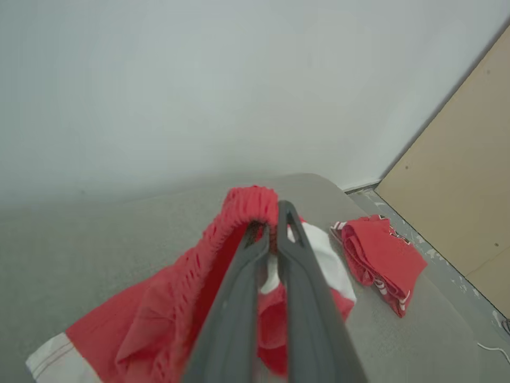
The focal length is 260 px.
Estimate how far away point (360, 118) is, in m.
0.807
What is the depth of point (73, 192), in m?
0.423
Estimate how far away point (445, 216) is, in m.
1.025
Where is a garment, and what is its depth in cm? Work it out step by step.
Location: (386, 262)
Edges: (345, 222), (412, 290)
Size in pixels = √((412 - 345)² + (290 - 222)²) = 95 px
Physical size ≈ 15.9 cm
Distance from the camera = focal length × physical size / size in pixels = 260 × 15.9 / 95 = 43.5 cm
